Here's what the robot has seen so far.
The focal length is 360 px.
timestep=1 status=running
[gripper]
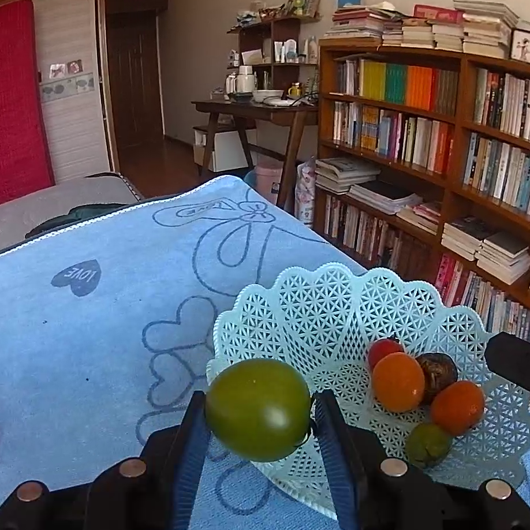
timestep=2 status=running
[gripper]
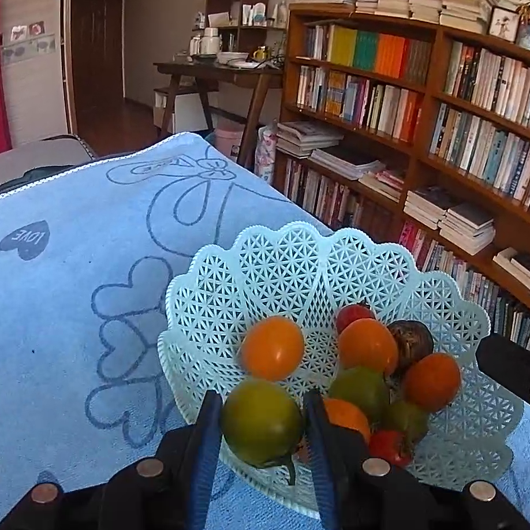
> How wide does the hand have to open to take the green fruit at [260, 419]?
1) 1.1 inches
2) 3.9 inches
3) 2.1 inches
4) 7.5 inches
1) 1.1 inches
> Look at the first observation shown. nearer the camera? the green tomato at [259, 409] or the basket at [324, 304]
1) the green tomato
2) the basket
1) the green tomato
